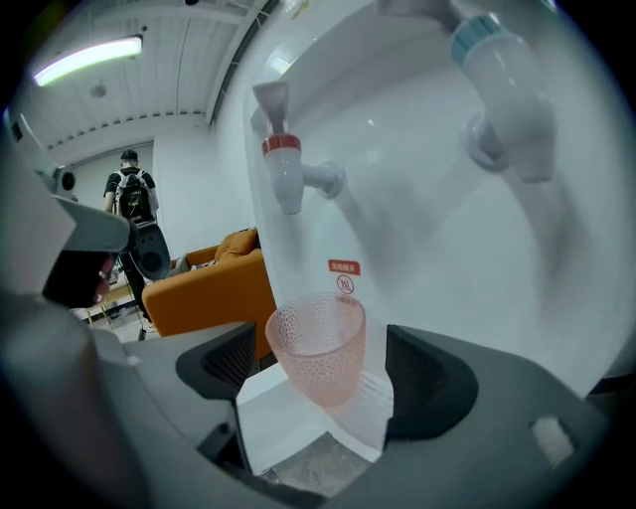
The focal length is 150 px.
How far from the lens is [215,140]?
5.946 feet

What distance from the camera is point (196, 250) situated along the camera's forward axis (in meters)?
1.820

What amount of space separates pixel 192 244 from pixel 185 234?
179 millimetres

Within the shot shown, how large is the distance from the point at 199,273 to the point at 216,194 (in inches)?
88.80

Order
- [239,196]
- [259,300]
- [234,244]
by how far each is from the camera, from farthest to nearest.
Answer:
[239,196], [234,244], [259,300]

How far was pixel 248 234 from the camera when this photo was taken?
981 millimetres

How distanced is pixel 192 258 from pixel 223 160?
136.6 centimetres

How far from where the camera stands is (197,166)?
173.9cm

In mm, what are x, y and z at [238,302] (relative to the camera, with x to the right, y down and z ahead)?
(-256, 158, 417)

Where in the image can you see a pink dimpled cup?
(316, 342)

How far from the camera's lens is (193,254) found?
4.721ft

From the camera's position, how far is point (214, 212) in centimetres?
196.2

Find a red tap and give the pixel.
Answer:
(282, 168)

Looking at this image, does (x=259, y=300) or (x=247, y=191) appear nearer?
(x=259, y=300)

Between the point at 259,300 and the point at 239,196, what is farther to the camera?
the point at 239,196

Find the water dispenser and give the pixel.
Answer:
(426, 230)

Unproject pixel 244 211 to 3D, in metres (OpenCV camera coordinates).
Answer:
(-0.765, -0.410, 1.395)

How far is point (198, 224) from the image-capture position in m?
1.829

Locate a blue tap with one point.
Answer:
[501,80]

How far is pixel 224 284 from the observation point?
39.0cm

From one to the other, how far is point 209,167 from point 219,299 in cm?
253.5
